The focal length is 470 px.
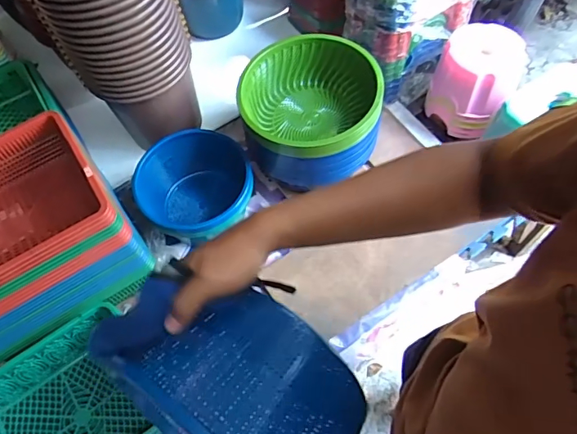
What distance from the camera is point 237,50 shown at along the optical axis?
4.692 feet

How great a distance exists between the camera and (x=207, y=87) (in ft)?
4.302

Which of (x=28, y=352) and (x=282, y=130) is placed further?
(x=282, y=130)

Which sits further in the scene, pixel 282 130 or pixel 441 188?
pixel 282 130

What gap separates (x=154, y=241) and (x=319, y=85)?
21.63 inches

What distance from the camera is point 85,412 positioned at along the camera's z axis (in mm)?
921

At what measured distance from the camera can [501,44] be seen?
1.147 meters

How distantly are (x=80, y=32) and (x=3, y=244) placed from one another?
434mm

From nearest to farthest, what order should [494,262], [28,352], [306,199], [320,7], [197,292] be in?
[197,292], [306,199], [28,352], [320,7], [494,262]

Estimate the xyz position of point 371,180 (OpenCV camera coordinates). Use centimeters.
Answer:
(7.8, -3.4, 44.7)

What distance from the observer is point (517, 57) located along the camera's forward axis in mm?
1139

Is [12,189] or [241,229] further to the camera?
[12,189]

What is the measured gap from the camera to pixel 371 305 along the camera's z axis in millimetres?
1050

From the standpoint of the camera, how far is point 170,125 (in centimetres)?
118.6

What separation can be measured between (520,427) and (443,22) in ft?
3.567

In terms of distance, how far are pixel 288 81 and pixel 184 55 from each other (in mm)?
266

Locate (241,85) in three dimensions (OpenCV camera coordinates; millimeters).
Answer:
(-107, -297, 1076)

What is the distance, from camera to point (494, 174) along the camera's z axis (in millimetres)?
424

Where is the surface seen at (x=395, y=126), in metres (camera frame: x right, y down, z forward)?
(0.290, -0.246, 1.292)

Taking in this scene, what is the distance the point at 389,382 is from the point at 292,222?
3.515ft

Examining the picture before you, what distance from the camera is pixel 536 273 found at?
372 millimetres

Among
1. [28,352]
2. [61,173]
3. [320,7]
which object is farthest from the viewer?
[320,7]

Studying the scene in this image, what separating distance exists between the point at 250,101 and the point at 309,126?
149 millimetres
